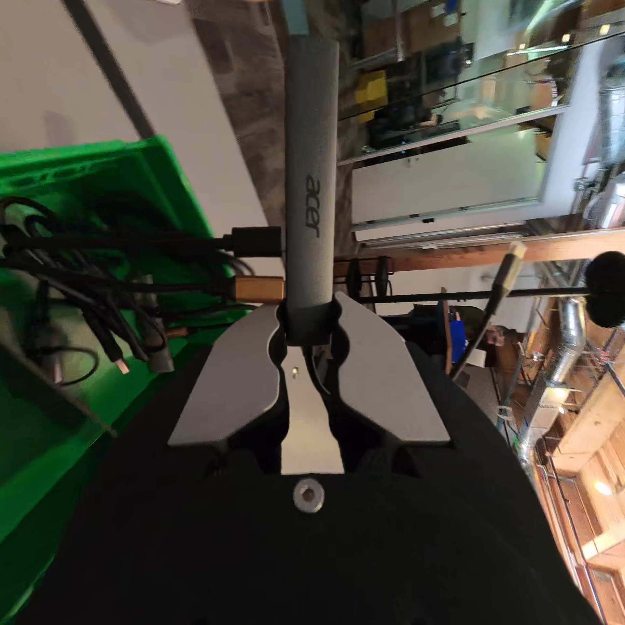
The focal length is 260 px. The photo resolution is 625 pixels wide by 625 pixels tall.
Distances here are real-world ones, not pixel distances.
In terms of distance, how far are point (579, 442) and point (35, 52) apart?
614.7 cm

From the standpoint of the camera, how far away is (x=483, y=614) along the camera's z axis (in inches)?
1.48

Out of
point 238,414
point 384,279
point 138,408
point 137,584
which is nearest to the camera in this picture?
point 137,584

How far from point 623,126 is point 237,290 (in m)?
3.83

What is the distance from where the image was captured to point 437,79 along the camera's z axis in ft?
14.16

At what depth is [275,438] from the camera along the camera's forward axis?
7.4cm

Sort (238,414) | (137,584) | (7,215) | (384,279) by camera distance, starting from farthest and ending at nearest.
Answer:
(384,279), (7,215), (238,414), (137,584)

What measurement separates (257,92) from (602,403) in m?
5.20

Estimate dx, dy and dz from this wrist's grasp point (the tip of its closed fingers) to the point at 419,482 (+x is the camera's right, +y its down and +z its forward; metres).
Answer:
(0.023, 0.041, -0.093)

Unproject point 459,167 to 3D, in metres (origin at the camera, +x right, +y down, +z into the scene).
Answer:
(2.014, -1.982, 3.593)

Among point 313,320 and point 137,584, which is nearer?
point 137,584

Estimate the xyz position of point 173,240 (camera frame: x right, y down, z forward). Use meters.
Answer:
(-0.065, -0.034, 0.122)

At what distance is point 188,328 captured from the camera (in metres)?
0.27

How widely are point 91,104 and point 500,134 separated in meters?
4.55

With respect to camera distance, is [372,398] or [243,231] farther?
[243,231]

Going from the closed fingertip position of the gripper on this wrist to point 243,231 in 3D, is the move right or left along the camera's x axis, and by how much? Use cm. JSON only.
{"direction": "left", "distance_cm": 2.8}

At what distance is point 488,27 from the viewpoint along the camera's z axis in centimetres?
395.8

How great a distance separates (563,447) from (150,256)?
613.5 centimetres

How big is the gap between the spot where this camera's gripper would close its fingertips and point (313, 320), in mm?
30

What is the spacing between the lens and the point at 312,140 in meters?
0.10

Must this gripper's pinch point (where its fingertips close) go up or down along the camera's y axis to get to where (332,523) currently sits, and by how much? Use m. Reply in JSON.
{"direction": "down", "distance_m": 0.044}

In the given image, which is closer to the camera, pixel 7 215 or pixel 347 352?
pixel 347 352

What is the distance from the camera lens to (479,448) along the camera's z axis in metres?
0.06

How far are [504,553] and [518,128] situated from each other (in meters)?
4.76

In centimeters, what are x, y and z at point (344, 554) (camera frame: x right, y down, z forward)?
(0.5, 4.0, 4.3)

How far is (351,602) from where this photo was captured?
0.126 ft

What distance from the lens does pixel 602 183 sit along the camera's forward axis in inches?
102.63
